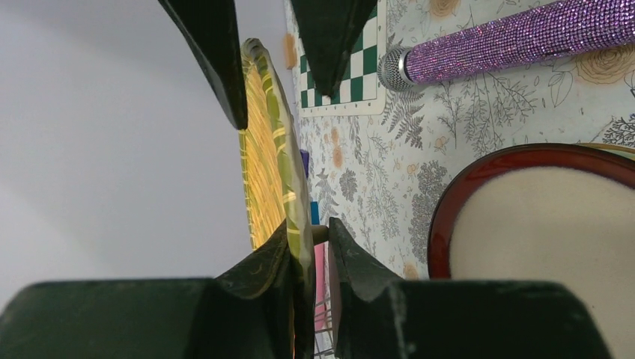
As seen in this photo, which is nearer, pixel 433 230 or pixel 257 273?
pixel 257 273

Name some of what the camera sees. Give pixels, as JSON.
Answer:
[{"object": "plate", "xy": [273, 149]}]

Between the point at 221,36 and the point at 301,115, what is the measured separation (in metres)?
0.64

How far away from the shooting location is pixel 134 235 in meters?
0.61

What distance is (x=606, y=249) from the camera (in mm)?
182

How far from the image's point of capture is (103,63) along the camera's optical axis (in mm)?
603

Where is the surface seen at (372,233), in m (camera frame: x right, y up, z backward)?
(0.084, -0.080, -0.507)

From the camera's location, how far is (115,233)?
0.60m

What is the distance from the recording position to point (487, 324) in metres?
0.03

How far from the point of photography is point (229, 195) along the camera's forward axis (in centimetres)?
68.9

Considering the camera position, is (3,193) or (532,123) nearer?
(532,123)

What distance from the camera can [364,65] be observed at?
0.48 m

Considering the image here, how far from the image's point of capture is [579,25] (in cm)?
19.9

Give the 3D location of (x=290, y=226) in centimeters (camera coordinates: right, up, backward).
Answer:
(-0.9, -1.4, -10.3)

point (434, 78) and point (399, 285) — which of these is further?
point (434, 78)

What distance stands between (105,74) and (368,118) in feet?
1.66

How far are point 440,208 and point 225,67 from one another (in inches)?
8.97

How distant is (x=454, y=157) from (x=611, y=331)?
0.20m
